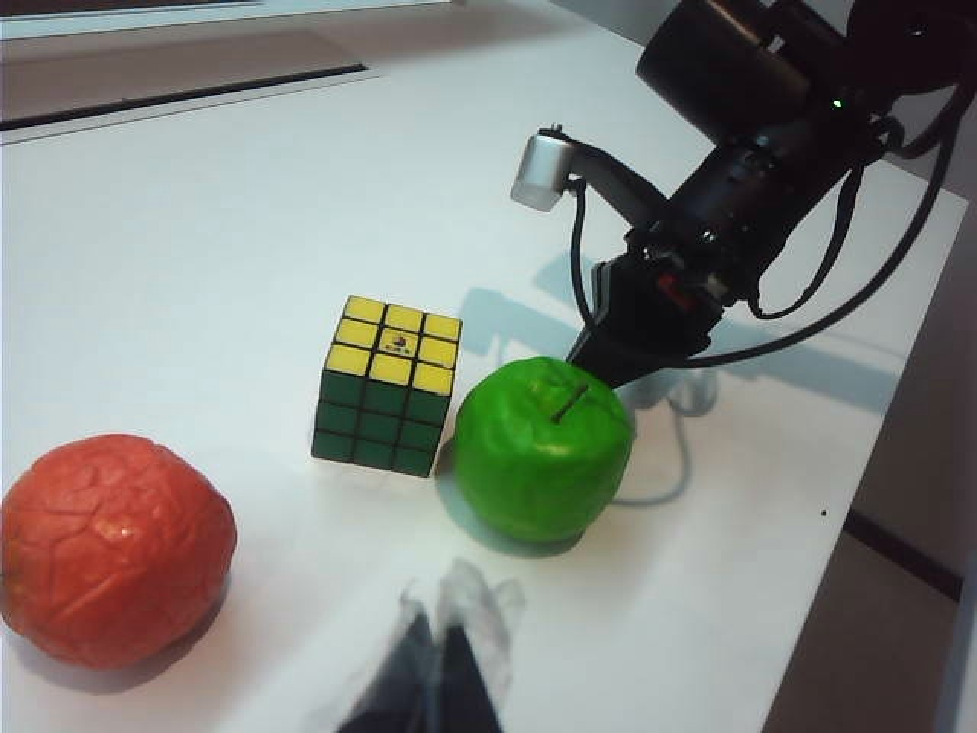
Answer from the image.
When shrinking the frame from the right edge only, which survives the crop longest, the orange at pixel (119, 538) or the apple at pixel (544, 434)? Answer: the orange
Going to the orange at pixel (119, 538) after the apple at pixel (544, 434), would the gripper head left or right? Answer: left
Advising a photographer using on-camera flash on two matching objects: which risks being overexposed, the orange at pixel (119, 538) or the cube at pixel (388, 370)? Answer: the orange
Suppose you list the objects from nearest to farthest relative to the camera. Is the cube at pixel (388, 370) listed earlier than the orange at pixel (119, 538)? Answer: no
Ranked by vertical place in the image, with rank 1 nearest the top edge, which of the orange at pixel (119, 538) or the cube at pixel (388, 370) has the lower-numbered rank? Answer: the cube
